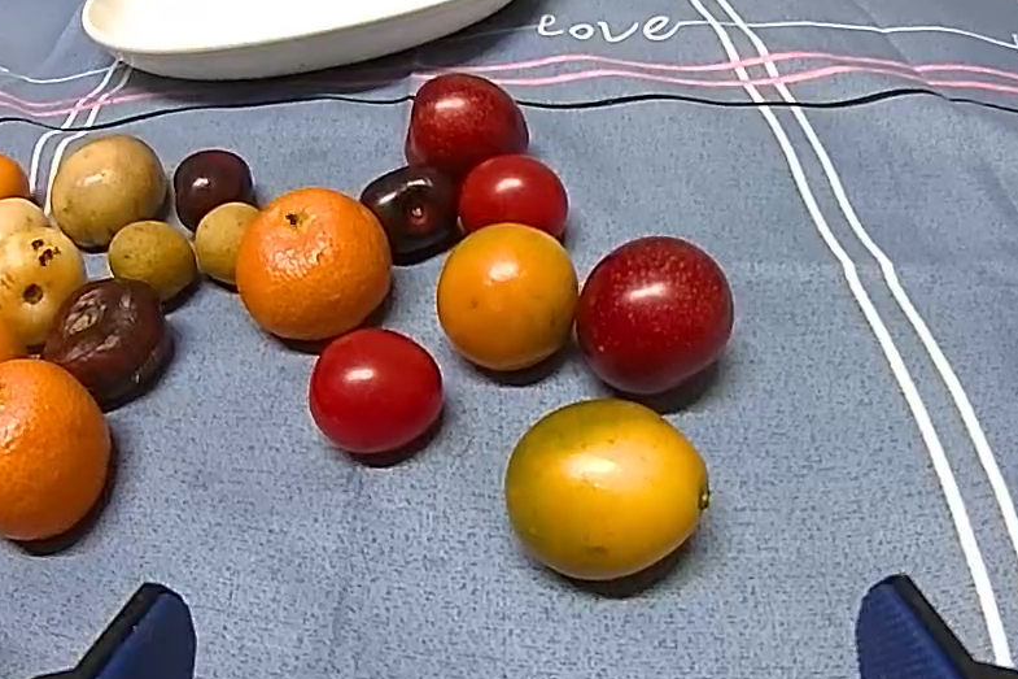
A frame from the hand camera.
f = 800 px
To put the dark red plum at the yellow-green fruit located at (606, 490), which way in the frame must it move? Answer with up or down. down
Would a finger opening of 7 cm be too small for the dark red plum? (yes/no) no
